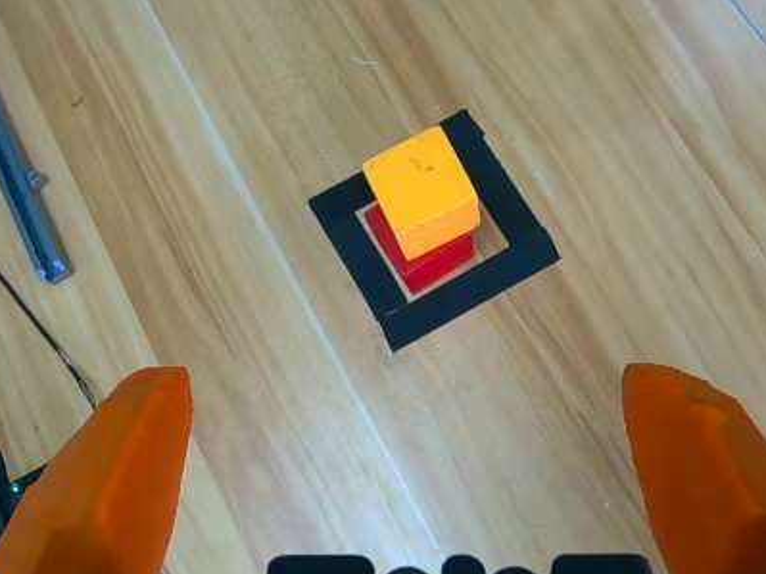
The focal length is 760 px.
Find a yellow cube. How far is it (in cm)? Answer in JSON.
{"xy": [423, 189], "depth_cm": 33.5}
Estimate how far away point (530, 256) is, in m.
0.403
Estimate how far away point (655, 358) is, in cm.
38.3
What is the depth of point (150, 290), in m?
0.436
